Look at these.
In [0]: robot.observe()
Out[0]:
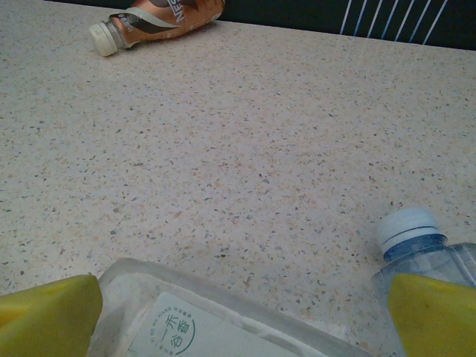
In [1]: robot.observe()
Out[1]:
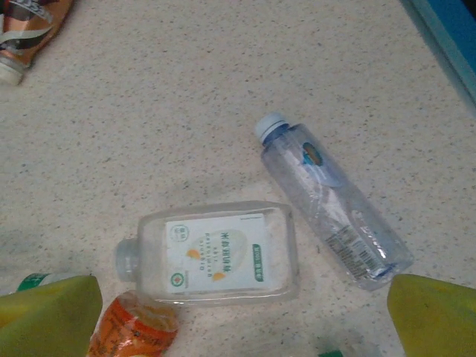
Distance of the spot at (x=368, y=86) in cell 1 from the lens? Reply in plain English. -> As far as I can tell, the spot at (x=368, y=86) in cell 1 is 32.6cm from the camera.
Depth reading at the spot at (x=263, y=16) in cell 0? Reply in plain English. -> The spot at (x=263, y=16) in cell 0 lies at roughly 40.1cm from the camera.
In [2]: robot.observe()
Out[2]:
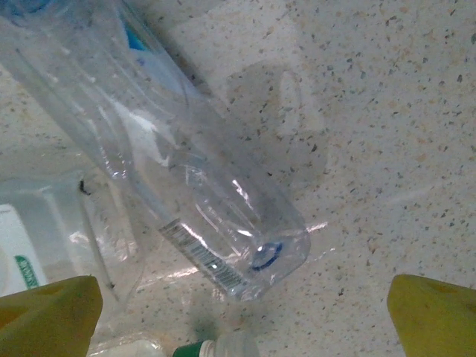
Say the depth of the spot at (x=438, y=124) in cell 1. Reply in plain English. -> The spot at (x=438, y=124) in cell 1 has a depth from the camera of 30.5cm.
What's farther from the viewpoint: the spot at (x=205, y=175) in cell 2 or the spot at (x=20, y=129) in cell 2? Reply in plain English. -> Measured from the camera, the farther of the spot at (x=205, y=175) in cell 2 and the spot at (x=20, y=129) in cell 2 is the spot at (x=20, y=129) in cell 2.
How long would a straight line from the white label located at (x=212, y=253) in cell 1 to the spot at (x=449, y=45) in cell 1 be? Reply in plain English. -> Measured point to point, the white label located at (x=212, y=253) in cell 1 and the spot at (x=449, y=45) in cell 1 are 34.9cm apart.
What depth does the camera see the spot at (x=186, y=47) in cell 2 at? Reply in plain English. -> Seen from the camera, the spot at (x=186, y=47) in cell 2 lies at a depth of 14.6cm.
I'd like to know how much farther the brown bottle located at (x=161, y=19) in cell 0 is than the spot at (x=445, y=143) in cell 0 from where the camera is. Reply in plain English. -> Measured from the camera, the brown bottle located at (x=161, y=19) in cell 0 sits behind the spot at (x=445, y=143) in cell 0 by 7.1cm.
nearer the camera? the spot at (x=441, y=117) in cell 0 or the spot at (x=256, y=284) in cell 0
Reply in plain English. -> Between the spot at (x=441, y=117) in cell 0 and the spot at (x=256, y=284) in cell 0, the one closer to the camera is the spot at (x=256, y=284) in cell 0.
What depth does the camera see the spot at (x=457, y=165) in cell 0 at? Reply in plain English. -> The camera is separated from the spot at (x=457, y=165) in cell 0 by 24.2cm.
